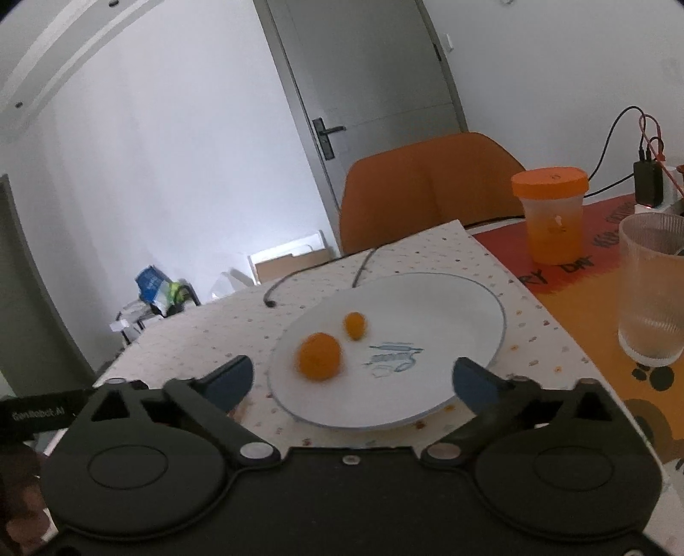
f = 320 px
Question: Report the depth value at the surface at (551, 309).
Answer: 26.6 centimeters.

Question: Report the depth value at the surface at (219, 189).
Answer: 161.7 centimeters.

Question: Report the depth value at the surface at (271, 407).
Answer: 26.8 centimeters.

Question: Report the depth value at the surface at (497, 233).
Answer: 46.8 centimeters.

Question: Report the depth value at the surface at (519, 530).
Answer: 3.3 centimeters.

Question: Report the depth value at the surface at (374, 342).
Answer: 30.2 centimeters.

